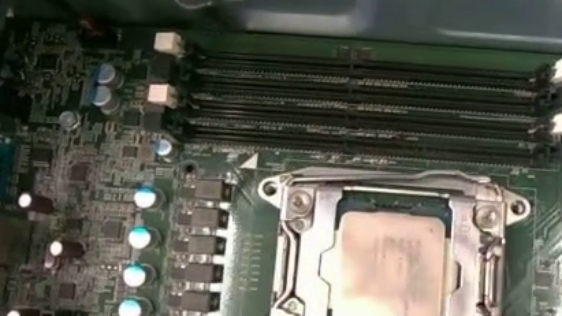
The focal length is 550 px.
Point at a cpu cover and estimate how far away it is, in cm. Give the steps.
Pixel: (312, 259)
Opposite edges: (275, 272), (504, 279)
Apparent span = √((504 − 275)² + (279 − 272)²) = 229 px
Real span ≈ 8.3 cm
Distance from the camera = focal length × real span / apparent span = 550 × 8.3 / 229 = 19.9 cm
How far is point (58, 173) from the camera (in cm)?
20.8
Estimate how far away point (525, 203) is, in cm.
20.4
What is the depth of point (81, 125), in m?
0.211
